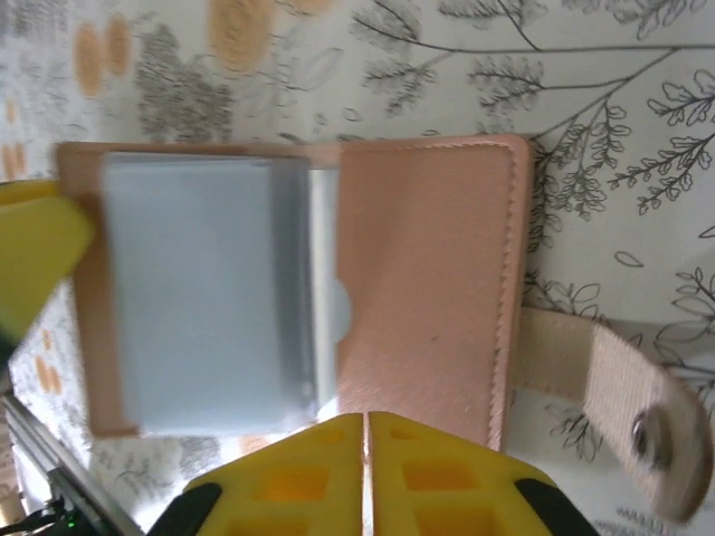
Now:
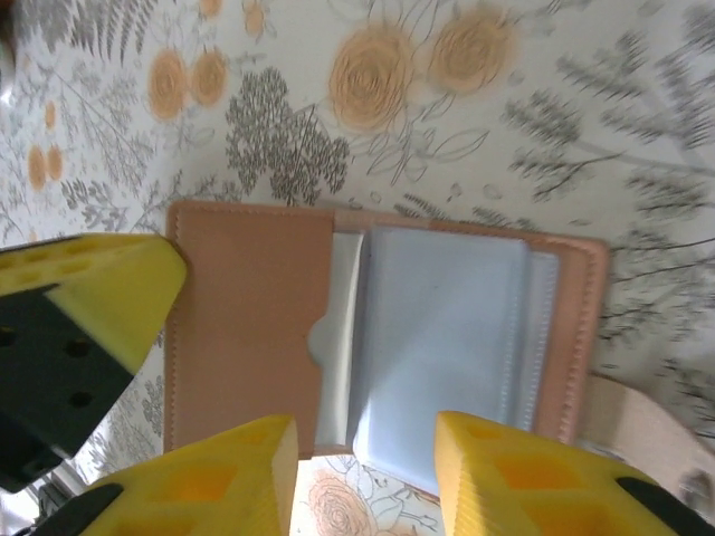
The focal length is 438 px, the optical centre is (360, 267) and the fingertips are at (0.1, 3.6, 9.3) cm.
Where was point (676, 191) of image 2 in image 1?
[515, 78]
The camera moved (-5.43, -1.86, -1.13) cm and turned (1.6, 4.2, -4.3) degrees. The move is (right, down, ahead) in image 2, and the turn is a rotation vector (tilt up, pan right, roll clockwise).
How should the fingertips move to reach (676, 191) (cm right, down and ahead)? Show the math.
Same point in image 1: (515, 78)
Lens distortion: small
With the camera's turn undone = (515, 78) rotated by (-1.6, -4.2, 4.3) degrees = (491, 107)
Disparity in x = 491 - 676 = -185 px
Pixels from centre = 491 - 360 = 131 px
Depth = (focal length * move right - pixels from centre * move ahead) / disparity = (438 * (-5.43) - 131 * (-1.13)) / (-185) = (-2378.34 - (-148.03)) / (-185) = -2230.31 / (-185) = 12.1 cm
Right of the camera ~ 8.9 cm
Down from the camera ~ -2.1 cm
From the fingertips = (right, down, depth) - fingertips = (8.9, -2.1, 12.1) - (0.1, 3.6, 9.3) = (8.8, -5.7, 2.8) cm
Would the fingertips close on that exact spot? no
